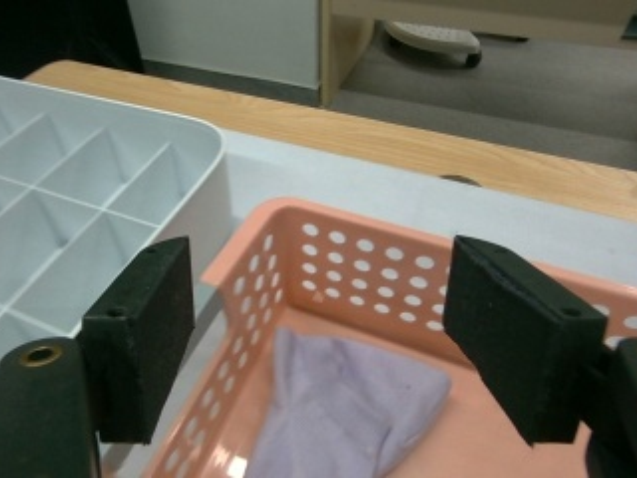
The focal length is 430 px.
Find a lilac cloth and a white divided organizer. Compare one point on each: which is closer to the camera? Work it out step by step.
Lilac cloth: pixel (359, 397), depth ≈ 21.5 cm
White divided organizer: pixel (16, 204), depth ≈ 28.0 cm
Comparison: 21.5 < 28.0
Answer: lilac cloth
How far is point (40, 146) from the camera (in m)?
0.354
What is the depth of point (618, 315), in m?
0.184
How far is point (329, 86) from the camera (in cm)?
151.2
